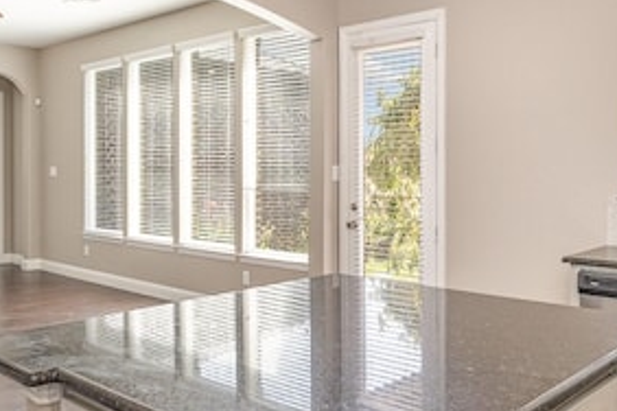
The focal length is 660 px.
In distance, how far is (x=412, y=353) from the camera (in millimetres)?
1575

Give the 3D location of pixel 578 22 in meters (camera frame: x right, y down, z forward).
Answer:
(1.54, -1.05, 3.77)

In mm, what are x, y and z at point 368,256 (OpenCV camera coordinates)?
(438, 370, 4865)

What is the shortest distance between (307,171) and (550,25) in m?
2.29

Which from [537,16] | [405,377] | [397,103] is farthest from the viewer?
[397,103]

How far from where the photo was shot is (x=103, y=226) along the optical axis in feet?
26.0

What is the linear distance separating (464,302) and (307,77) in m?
3.72

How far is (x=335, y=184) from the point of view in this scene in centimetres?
495

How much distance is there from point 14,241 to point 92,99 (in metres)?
2.78

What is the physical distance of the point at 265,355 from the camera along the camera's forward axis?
154cm

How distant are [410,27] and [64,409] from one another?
3694mm

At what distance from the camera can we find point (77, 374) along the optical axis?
1.40 metres

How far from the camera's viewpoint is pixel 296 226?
5712 mm

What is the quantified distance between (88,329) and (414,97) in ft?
10.8

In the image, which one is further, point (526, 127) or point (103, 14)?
point (103, 14)

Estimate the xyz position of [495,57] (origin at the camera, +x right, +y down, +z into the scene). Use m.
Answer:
(1.17, -0.93, 4.12)

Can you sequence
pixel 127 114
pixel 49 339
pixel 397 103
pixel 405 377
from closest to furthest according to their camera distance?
pixel 405 377 → pixel 49 339 → pixel 397 103 → pixel 127 114

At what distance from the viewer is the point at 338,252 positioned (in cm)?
499

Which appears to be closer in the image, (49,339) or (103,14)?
(49,339)

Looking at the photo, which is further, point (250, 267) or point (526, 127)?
point (250, 267)

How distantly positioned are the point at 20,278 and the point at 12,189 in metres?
1.82

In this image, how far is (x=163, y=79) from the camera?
701 cm

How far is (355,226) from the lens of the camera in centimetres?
490
